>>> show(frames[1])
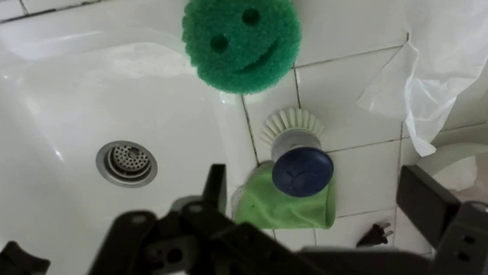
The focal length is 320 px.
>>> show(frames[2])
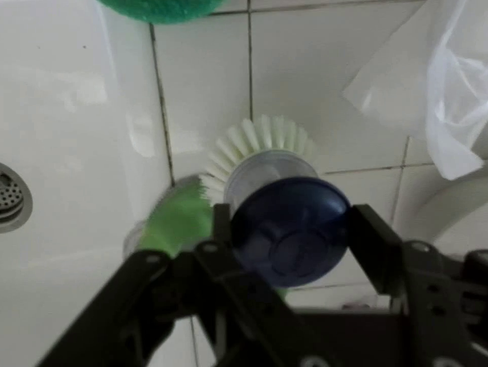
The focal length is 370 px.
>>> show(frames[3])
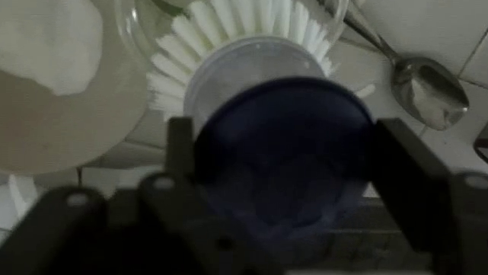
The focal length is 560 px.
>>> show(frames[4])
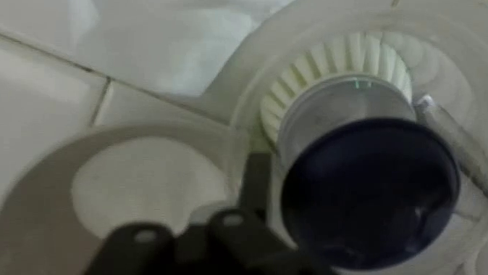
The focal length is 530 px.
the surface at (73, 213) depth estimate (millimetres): 257
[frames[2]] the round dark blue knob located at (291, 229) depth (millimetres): 153
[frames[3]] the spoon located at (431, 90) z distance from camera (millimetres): 388
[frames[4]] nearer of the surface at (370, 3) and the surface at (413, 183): surface at (413, 183)
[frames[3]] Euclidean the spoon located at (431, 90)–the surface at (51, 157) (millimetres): 250
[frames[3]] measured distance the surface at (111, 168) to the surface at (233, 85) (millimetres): 208
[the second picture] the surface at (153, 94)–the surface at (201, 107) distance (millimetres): 31
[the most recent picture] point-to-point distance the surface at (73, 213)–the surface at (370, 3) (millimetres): 172
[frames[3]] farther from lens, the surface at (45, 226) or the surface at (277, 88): surface at (277, 88)
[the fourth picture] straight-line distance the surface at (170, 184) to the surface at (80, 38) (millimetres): 95
